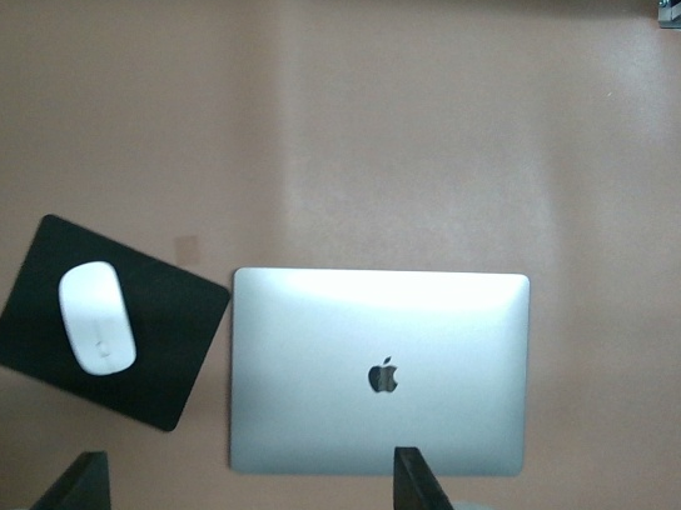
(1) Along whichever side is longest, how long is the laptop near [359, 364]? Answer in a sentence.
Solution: The longest visible dimension of the laptop near [359, 364] is 303 millimeters.
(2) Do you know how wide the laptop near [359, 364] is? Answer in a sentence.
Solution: The real width of the laptop near [359, 364] is roughly 210 millimeters.
